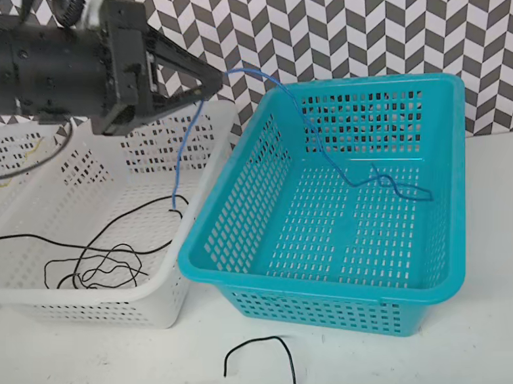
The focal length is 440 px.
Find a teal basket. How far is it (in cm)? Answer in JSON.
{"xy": [318, 251], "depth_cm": 55.1}
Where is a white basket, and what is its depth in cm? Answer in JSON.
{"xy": [108, 174], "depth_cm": 72.7}
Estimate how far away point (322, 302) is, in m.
0.412
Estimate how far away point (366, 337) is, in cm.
45.7
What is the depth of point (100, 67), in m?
0.294
